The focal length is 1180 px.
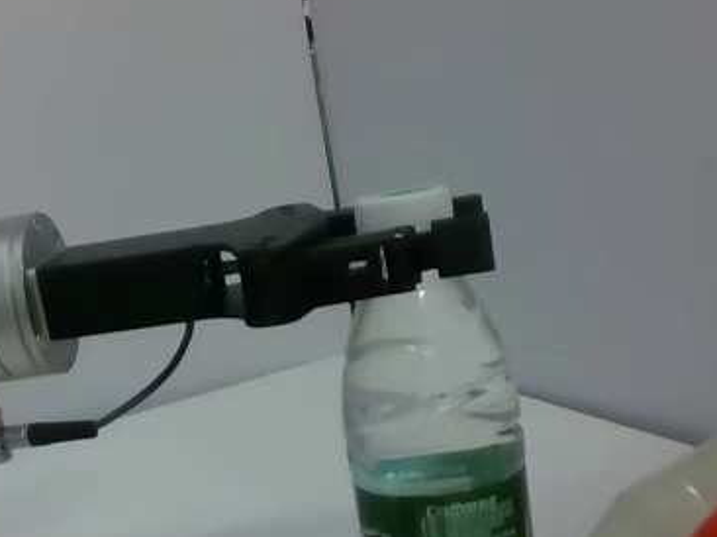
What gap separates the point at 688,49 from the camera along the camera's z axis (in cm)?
58.1

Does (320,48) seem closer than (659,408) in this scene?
No

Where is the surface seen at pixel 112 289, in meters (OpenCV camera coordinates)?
(-0.080, 0.007, 0.383)

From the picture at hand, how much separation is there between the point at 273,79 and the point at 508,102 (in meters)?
0.22

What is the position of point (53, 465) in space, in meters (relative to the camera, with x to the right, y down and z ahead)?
(-0.188, 0.122, 0.718)

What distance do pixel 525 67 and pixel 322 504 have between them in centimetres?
27.1

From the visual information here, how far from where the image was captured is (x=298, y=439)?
70.2 cm

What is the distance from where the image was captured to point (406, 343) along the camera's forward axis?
378mm

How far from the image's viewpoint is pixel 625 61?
2.024 ft

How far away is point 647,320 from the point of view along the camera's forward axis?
642 millimetres

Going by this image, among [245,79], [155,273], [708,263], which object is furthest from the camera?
[245,79]

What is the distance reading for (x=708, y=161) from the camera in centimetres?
58.5

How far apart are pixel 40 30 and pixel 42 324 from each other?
17.32 inches

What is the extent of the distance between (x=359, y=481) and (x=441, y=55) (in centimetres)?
41.0

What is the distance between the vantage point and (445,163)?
769 millimetres

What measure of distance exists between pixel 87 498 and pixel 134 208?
0.24 m

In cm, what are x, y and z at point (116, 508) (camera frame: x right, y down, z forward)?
(-13.1, 13.1, 63.2)

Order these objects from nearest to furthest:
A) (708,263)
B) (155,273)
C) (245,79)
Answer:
1. (155,273)
2. (708,263)
3. (245,79)

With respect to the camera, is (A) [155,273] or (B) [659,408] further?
(B) [659,408]

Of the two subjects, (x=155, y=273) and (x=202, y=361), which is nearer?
(x=155, y=273)

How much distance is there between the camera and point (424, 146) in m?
0.79

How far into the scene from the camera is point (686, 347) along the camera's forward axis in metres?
0.62

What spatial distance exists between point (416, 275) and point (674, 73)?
271mm
